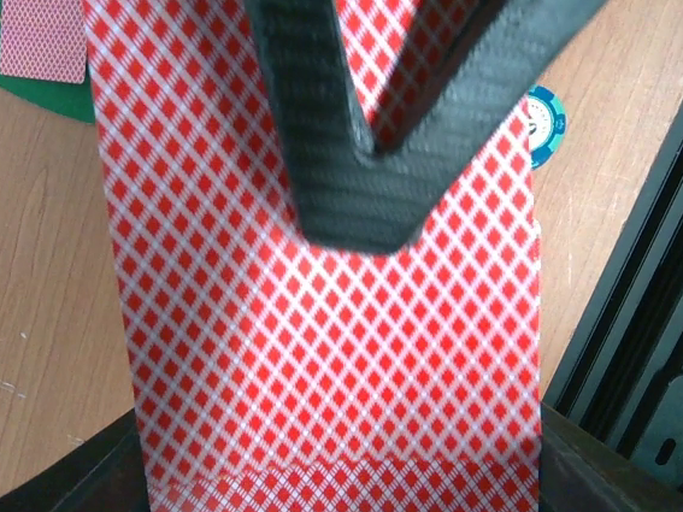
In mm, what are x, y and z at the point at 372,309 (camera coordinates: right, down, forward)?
(5, 8, 69)

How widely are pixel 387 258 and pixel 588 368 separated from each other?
0.873ft

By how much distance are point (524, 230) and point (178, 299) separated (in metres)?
0.05

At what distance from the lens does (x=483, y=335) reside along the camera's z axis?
0.07 metres

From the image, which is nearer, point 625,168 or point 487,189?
point 487,189

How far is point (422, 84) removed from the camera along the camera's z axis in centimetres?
6.6

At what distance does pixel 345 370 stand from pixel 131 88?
0.05m

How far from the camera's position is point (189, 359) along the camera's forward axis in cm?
7.0

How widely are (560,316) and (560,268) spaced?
0.03m

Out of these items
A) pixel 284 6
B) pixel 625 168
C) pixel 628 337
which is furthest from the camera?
pixel 628 337

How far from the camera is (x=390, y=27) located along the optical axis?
0.210 ft

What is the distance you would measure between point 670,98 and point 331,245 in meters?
0.26

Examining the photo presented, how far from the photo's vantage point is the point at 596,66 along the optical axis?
24.5cm

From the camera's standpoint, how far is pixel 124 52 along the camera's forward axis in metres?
0.06

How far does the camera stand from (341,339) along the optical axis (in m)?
0.07

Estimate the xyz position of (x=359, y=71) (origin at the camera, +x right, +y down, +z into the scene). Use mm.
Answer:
(3, -26, 65)

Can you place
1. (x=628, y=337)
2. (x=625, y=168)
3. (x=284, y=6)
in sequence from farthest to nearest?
(x=628, y=337), (x=625, y=168), (x=284, y=6)

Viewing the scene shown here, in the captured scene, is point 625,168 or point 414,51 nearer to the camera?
point 414,51

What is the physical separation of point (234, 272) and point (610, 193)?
24.5 centimetres

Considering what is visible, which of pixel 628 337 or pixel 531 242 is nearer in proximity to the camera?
pixel 531 242

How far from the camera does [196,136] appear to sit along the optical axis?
2.55 inches

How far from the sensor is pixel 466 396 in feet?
0.23

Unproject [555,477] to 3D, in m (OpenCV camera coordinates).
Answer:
(0.031, 0.032, 0.068)
